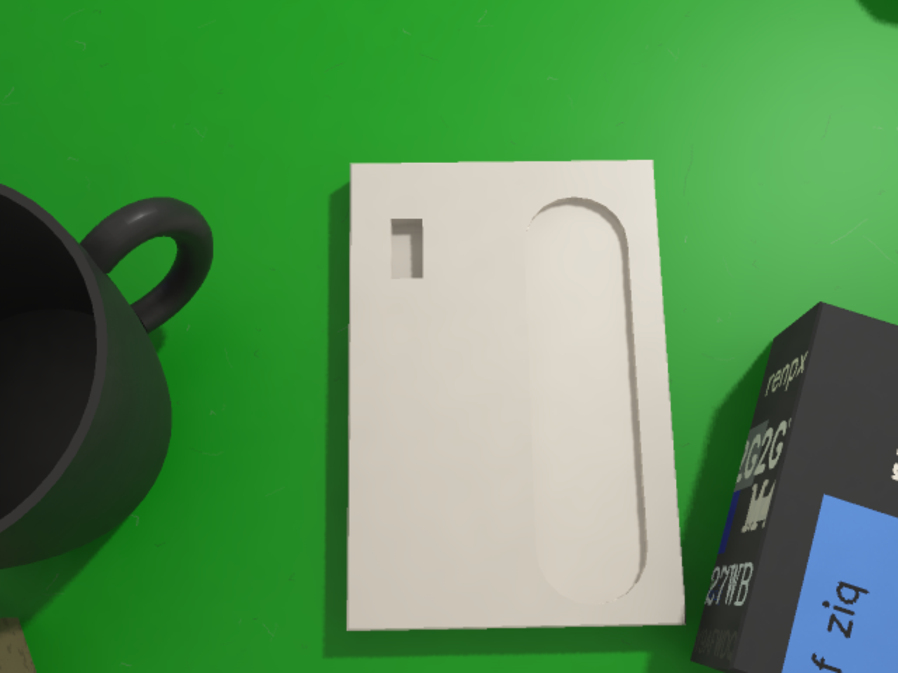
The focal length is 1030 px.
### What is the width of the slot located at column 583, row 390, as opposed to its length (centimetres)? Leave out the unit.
3

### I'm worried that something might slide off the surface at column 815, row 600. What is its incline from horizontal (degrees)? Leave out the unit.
0

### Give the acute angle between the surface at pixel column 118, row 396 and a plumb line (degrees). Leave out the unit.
1

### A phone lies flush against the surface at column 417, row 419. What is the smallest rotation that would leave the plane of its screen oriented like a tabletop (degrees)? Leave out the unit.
0

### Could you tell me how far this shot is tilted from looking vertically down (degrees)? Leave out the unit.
15

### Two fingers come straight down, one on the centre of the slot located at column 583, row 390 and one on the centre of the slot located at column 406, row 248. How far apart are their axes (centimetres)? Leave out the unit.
7

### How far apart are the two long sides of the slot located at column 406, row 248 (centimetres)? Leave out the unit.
1

